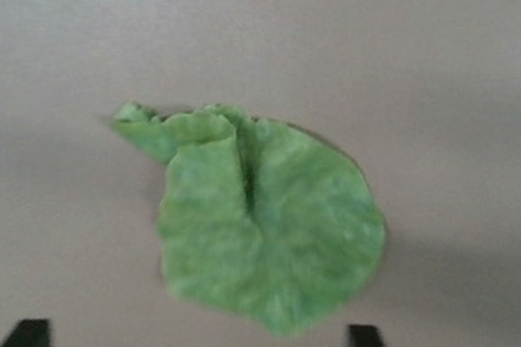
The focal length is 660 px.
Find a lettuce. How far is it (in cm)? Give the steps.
Pixel: (267, 232)
Endpoints: (204, 303), (271, 119)
Size in pixels = √((271 − 204)² + (303 − 119)²) = 196 px
Physical size ≈ 10.2 cm
Depth = focal length × physical size / size in pixels = 660 × 10.2 / 196 = 34.3 cm
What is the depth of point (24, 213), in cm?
35.0
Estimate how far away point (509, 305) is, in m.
0.32
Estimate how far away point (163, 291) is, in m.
0.34
